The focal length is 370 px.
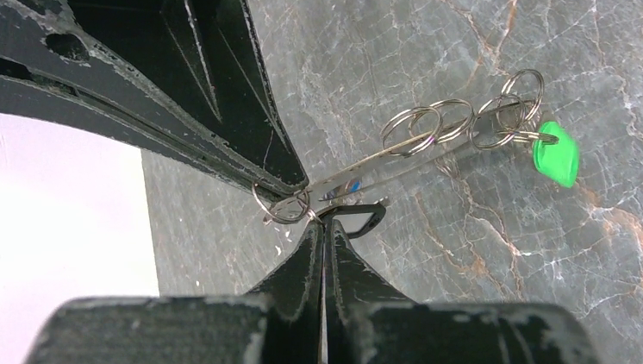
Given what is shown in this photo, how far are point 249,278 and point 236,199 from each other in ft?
0.31

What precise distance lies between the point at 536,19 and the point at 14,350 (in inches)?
27.90

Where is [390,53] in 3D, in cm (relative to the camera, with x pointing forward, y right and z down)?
(28.8, 5.4, -9.9)

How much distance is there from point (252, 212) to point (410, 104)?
23.0 centimetres

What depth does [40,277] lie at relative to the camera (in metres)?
0.55

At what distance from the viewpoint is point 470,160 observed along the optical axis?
0.814 feet

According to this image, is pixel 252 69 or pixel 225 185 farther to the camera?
pixel 225 185

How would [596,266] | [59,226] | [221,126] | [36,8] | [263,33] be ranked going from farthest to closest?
[59,226]
[263,33]
[596,266]
[221,126]
[36,8]

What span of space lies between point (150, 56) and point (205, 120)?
0.081ft

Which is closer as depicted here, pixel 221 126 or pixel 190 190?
pixel 221 126

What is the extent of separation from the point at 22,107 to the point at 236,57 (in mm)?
66

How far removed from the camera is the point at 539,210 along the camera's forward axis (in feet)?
0.72

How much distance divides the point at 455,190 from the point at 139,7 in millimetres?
214

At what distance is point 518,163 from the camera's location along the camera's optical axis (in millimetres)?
227

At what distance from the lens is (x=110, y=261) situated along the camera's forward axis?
2.040 ft

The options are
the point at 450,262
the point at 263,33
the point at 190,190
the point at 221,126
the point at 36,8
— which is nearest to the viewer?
the point at 36,8

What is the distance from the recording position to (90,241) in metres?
0.61

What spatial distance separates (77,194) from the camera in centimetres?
60.6

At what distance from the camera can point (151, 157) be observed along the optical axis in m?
0.63

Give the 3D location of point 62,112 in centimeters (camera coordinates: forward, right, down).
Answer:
(11.0, -7.6, -2.0)

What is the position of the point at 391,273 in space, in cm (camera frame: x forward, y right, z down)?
(29.9, 5.7, 7.3)

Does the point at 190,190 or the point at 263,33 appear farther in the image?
the point at 190,190

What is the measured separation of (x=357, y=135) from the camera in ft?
1.03
